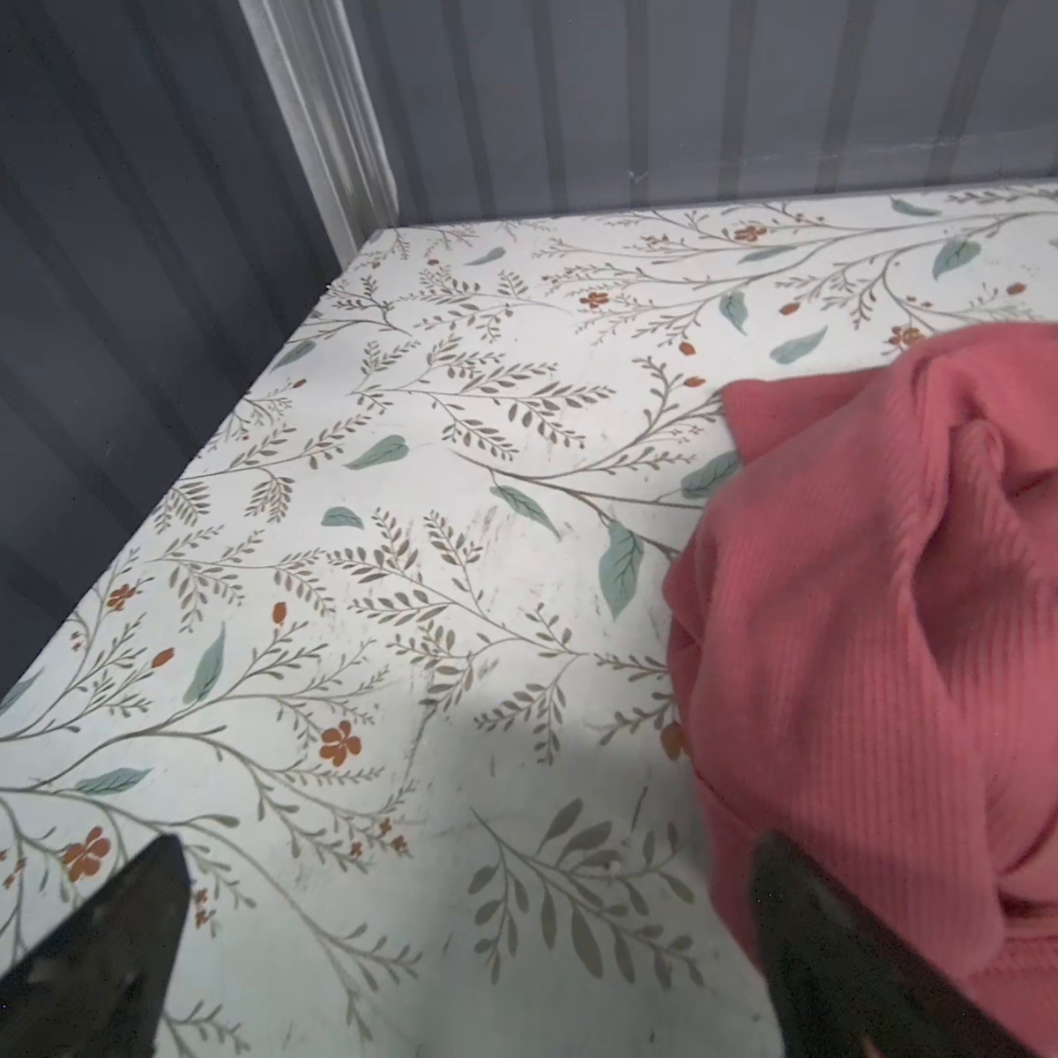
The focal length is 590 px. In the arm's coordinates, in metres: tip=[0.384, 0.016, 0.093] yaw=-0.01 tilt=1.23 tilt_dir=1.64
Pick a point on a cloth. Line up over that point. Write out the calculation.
Cloth: pixel (994, 642)
Going straight down, the gripper lands at: (533, 966)
Gap right in the image ≈ 0.092 m
Gap up in the image ≈ 0.028 m
Image right, in the arm's axes = (cos(yaw), sin(yaw)) = (cos(-0.01), sin(-0.01)) = (1.000, -0.010)
Image up, in the arm's axes = (-sin(yaw), cos(yaw)) = (0.010, 1.000)
Move = gap right × image right + gap up × image up = 0.092 × (1.000, -0.010) + 0.028 × (0.010, 1.000) = (0.092, 0.027) m
Target = tip + move = (0.384, 0.016) + (0.092, 0.027) = (0.476, 0.043) m
Distance to move = √(0.092² + 0.027²) = 0.096 m
Lined up already (within 0.02 m)? 0.096 ≥ 0.02, so no
